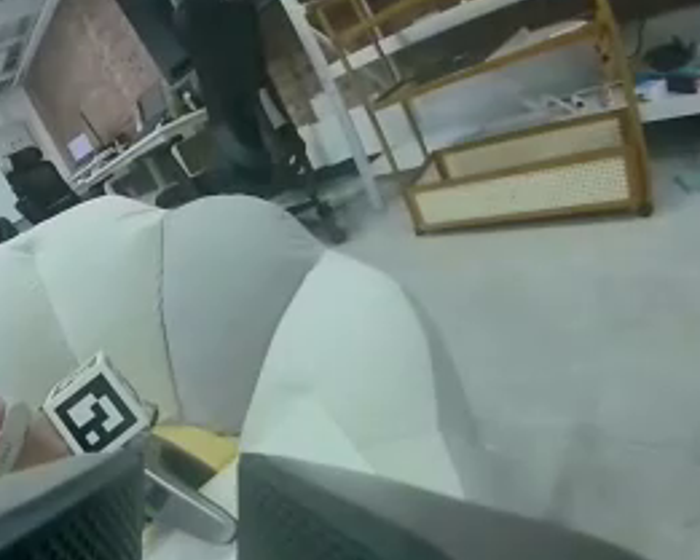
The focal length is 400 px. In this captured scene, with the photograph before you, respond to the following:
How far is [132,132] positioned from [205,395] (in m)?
3.62

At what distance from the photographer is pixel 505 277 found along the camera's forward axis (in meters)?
1.02

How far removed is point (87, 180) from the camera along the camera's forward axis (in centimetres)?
281.8

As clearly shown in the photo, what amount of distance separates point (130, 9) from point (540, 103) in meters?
2.26

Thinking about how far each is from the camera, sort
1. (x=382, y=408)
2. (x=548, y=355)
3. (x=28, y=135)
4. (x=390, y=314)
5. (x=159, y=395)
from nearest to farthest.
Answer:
1. (x=382, y=408)
2. (x=390, y=314)
3. (x=159, y=395)
4. (x=548, y=355)
5. (x=28, y=135)

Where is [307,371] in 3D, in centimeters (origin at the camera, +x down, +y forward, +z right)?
(9.2, 40.9, -4.0)

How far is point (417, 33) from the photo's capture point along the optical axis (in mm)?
1270

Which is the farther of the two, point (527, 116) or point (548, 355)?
point (527, 116)

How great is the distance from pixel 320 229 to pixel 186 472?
51.40 inches

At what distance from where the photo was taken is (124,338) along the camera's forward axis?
0.51 meters

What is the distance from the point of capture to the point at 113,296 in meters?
0.51

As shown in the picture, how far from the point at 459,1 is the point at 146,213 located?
69.39 inches

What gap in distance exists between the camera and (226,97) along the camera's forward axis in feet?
4.06

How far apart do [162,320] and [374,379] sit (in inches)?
12.40

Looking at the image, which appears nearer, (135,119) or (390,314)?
(390,314)

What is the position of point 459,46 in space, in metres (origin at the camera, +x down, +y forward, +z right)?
(-1.009, 1.744, 0.546)

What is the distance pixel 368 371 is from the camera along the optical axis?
38.8cm

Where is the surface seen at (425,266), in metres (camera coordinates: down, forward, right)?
(-0.037, 1.190, 0.210)

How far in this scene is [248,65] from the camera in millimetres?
1288

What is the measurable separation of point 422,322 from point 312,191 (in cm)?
152.2

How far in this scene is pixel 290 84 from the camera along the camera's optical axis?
2.32 meters

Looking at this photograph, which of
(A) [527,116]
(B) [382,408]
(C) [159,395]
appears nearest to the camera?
(B) [382,408]
